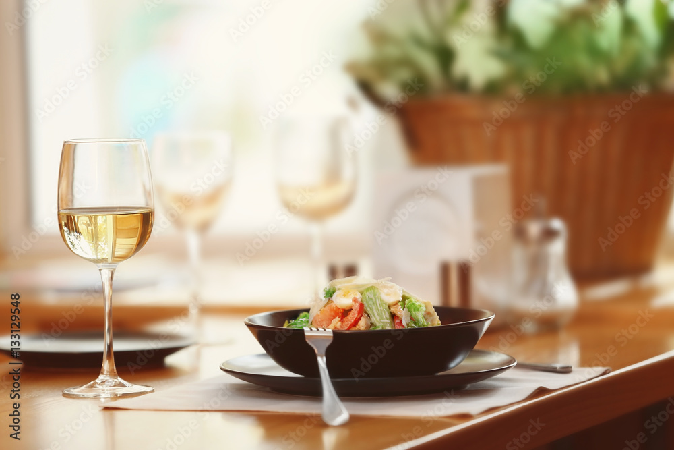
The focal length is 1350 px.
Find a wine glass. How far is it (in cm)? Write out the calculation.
Pixel: (106, 226)
Edges: (104, 139), (108, 396)
Apparent span = √((108 − 104)² + (396 − 139)²) = 257 px
True span ≈ 21.0 cm
Depth = focal length × true span / apparent span = 1350 × 21.0 / 257 = 110.3 cm
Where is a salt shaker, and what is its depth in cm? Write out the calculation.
Pixel: (540, 278)
Edges: (540, 330), (542, 218)
Apparent span = √((542 − 540)² + (330 − 218)²) = 112 px
True span ≈ 12.8 cm
Depth = focal length × true span / apparent span = 1350 × 12.8 / 112 = 154.3 cm
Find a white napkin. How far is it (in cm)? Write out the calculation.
Pixel: (403, 407)
Edges: (108, 407), (605, 371)
Apparent span = √((605 − 108)² + (407 − 371)²) = 498 px
True span ≈ 38.9 cm
Depth = focal length × true span / apparent span = 1350 × 38.9 / 498 = 105.5 cm
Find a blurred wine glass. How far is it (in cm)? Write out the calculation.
Pixel: (192, 187)
Edges: (191, 132), (195, 314)
Apparent span = √((195 − 191)² + (314 − 132)²) = 182 px
True span ≈ 20.7 cm
Depth = focal length × true span / apparent span = 1350 × 20.7 / 182 = 153.5 cm
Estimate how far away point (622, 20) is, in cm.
177.0
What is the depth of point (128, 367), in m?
1.27
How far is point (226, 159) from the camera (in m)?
1.55
